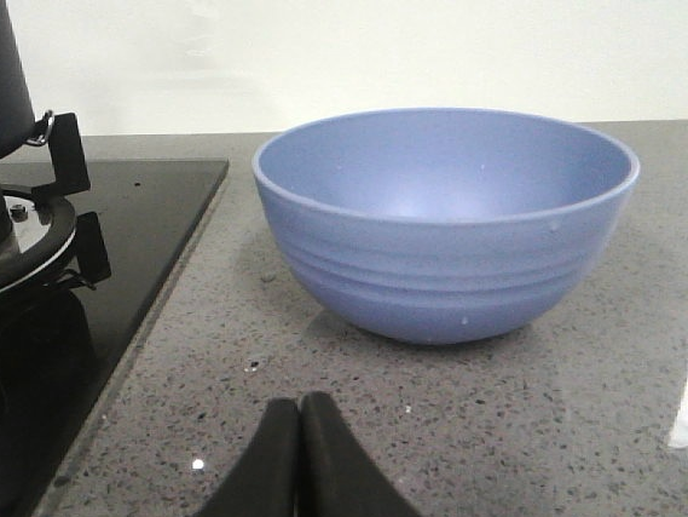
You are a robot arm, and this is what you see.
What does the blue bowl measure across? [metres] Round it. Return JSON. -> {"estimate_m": 0.12}
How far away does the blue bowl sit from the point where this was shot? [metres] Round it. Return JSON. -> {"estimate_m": 0.18}
